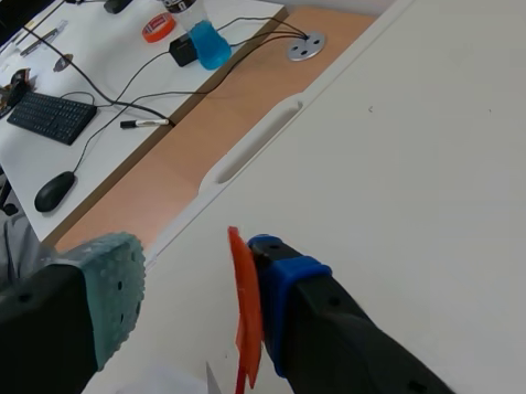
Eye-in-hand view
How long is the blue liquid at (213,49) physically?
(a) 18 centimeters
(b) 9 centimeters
(b) 9 centimeters
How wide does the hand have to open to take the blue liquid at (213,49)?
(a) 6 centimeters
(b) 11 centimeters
(a) 6 centimeters
